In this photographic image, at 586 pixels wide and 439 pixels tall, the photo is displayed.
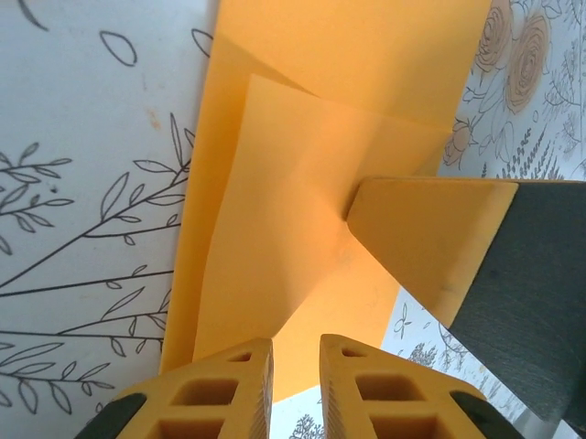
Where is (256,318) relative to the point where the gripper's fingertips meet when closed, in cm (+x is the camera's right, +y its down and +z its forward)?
(-1.1, -0.8, 0.3)

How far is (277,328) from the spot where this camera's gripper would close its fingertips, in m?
0.013

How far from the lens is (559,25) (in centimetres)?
16.2

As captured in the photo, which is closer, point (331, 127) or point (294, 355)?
point (331, 127)

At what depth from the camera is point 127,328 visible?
0.243 feet

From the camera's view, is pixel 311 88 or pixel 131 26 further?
pixel 311 88

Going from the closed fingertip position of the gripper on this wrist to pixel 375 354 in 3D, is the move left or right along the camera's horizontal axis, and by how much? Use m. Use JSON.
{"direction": "right", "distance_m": 0.017}

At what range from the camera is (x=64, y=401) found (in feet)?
0.231

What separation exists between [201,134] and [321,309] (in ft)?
0.228

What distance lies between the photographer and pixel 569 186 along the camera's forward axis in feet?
0.196

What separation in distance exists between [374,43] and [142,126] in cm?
6.2

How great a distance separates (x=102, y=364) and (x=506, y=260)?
83mm

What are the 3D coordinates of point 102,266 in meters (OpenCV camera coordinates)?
(-0.035, 0.009, 0.066)

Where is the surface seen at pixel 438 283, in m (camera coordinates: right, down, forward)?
(0.032, 0.014, 0.078)

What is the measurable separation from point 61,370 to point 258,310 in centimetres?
4.5

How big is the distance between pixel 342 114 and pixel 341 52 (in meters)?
0.015

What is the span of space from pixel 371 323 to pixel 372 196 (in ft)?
0.206

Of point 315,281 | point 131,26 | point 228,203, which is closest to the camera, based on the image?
point 131,26

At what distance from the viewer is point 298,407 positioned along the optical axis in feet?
0.419

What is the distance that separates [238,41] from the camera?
0.068 m

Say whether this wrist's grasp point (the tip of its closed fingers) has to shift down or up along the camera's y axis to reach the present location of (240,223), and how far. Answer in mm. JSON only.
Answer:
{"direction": "up", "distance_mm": 34}

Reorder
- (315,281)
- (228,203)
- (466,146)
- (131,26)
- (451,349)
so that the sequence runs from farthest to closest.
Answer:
1. (451,349)
2. (466,146)
3. (315,281)
4. (228,203)
5. (131,26)

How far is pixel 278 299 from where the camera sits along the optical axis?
100 millimetres

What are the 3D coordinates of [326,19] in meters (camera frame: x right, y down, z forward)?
(0.008, -0.045, 0.080)

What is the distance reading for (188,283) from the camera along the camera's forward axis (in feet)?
0.262

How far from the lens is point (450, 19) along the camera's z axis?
0.355 ft
